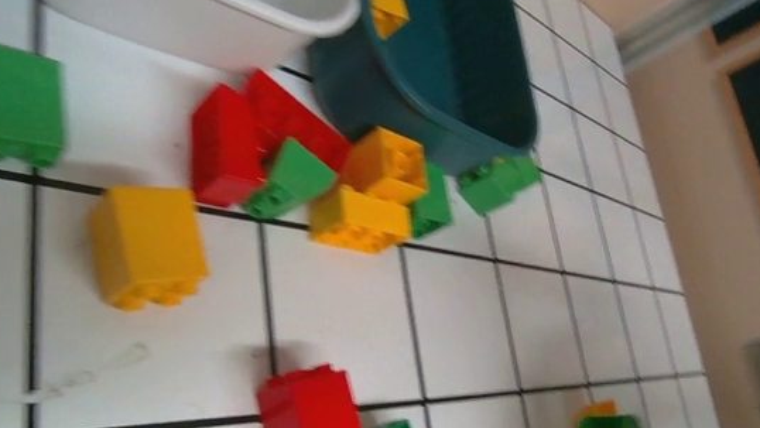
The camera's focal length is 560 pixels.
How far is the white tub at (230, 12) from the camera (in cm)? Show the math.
True size ≈ 13.2 cm
Opposite edges: (62, 12), (358, 12)
Apparent size = 358 - 62 = 296 px
Depth = focal length × true size / apparent size = 560 × 13.2 / 296 = 25.0 cm
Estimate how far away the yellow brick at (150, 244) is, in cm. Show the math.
True size ≈ 4.1 cm
Opposite edges: (95, 253), (200, 237)
Apparent size = √((200 - 95)² + (253 - 237)²) = 106 px
Depth = focal length × true size / apparent size = 560 × 4.1 / 106 = 21.7 cm
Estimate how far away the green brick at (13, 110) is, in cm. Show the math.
True size ≈ 4.2 cm
Opposite edges: (13, 48), (13, 157)
Apparent size = 157 - 48 = 109 px
Depth = focal length × true size / apparent size = 560 × 4.2 / 109 = 21.6 cm
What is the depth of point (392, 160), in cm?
30.9
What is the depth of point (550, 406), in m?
0.424
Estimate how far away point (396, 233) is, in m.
0.310
